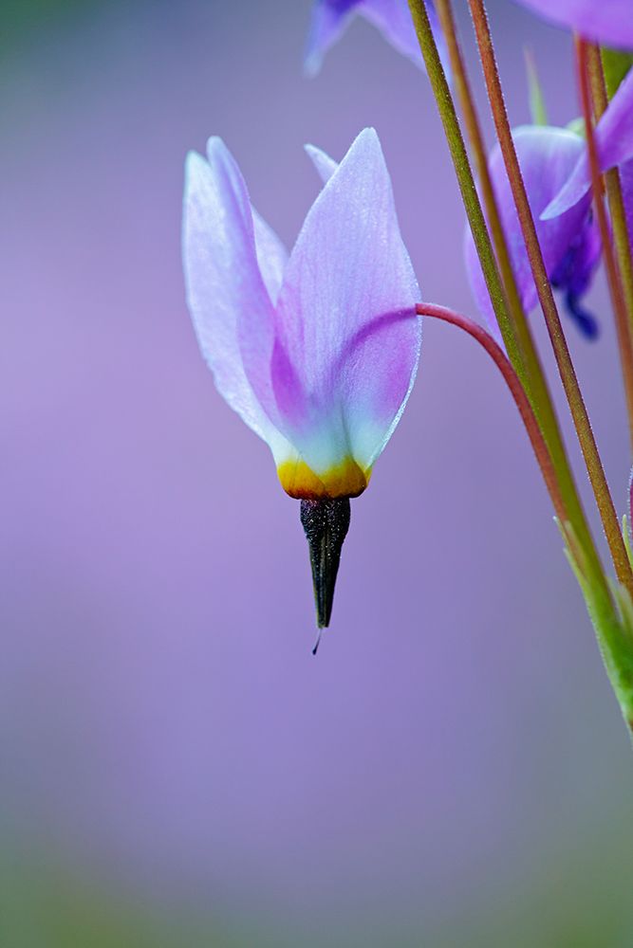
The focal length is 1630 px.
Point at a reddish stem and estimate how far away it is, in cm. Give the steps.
Location: (514, 393)
Edge pixels: (444, 306), (566, 522)
Size in pixels = √((566 − 444)² + (522 − 306)²) = 248 px
Physical size ≈ 1.3 cm
Distance = focal length × physical size / size in pixels = 1630 × 1.3 / 248 = 8.5 cm
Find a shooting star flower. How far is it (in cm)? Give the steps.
Location: (308, 330)
Edge pixels: (308, 148), (327, 622)
Size in pixels = √((327 − 308)² + (622 − 148)²) = 474 px
Physical size ≈ 2.6 cm
Distance = focal length × physical size / size in pixels = 1630 × 2.6 / 474 = 8.9 cm
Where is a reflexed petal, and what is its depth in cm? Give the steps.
Location: (348, 317)
Edge pixels: (334, 464), (365, 129)
Size in pixels = √((365 − 334)² + (464 − 129)²) = 336 px
Physical size ≈ 1.8 cm
Distance = focal length × physical size / size in pixels = 1630 × 1.8 / 336 = 8.7 cm
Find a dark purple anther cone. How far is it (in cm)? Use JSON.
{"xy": [325, 548], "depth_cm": 9.1}
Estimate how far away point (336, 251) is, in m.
0.087
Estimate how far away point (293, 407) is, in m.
0.090
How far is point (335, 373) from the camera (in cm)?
9.0
